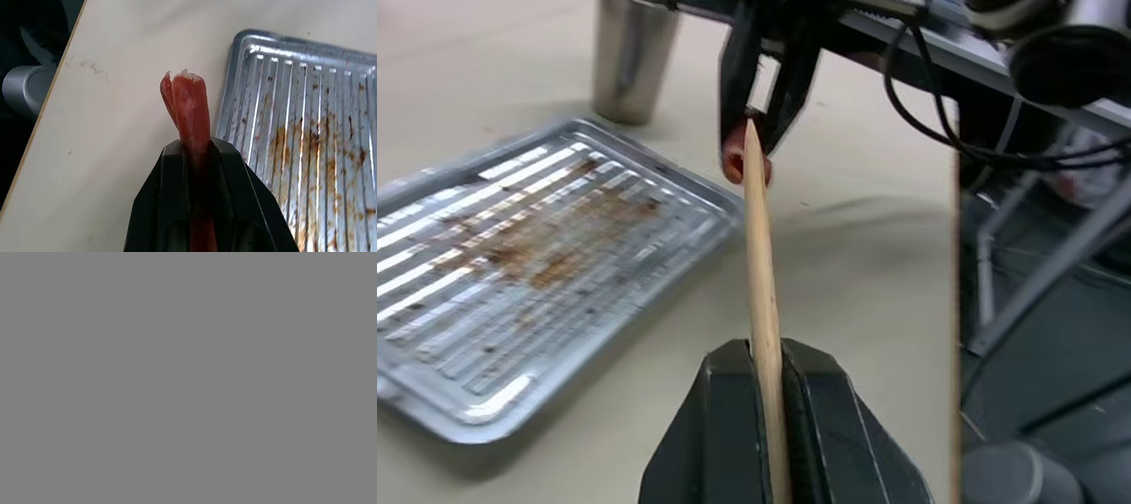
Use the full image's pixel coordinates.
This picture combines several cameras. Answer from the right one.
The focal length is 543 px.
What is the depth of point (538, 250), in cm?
26.6
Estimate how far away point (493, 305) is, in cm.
23.3
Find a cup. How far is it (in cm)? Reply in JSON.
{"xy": [630, 53], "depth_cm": 35.9}
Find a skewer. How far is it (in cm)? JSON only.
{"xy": [758, 253], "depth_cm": 10.6}
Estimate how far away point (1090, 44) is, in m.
0.271
